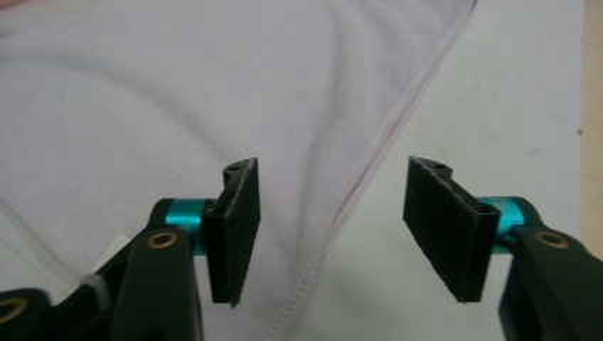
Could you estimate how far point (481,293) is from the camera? 7.3 cm
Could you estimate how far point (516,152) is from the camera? 18.3 cm
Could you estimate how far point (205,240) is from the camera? 7.2 cm
